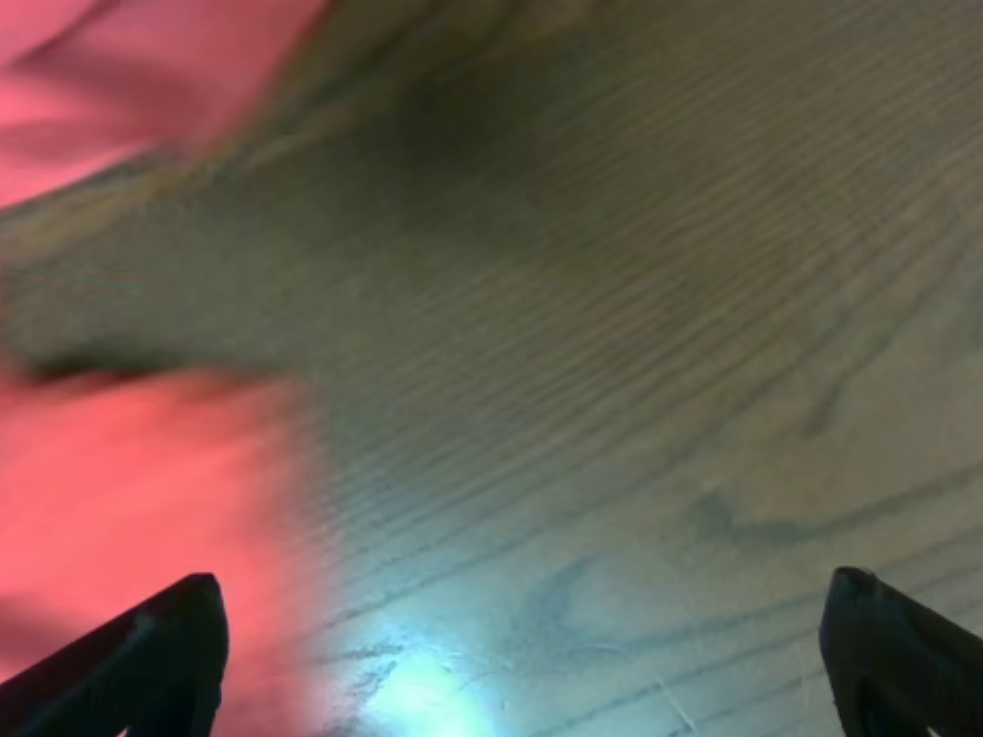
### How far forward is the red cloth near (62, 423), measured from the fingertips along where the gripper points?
Along the tool axis, the red cloth near (62, 423) sits beyond the tool tip by 13.5 centimeters.

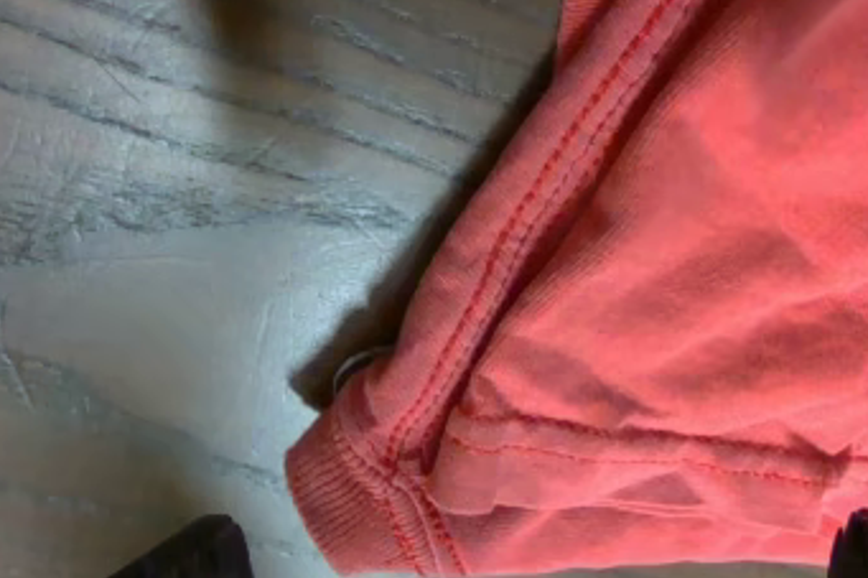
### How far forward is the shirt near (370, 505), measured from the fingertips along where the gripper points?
Along the tool axis, the shirt near (370, 505) sits beyond the tool tip by 4.2 centimeters.

